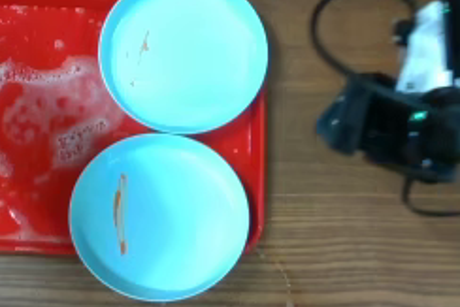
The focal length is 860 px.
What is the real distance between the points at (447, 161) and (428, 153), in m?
0.015
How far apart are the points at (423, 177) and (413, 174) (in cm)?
1.0
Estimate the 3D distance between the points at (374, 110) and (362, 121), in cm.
1.4
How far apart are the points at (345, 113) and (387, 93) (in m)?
0.037
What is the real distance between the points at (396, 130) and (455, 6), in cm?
11.3
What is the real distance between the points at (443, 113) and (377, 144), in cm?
6.8
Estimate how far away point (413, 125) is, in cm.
66.1
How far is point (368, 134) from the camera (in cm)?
68.4
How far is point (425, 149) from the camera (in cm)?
65.8
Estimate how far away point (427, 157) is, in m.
0.665
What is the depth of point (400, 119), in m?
0.676
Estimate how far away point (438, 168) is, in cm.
70.9
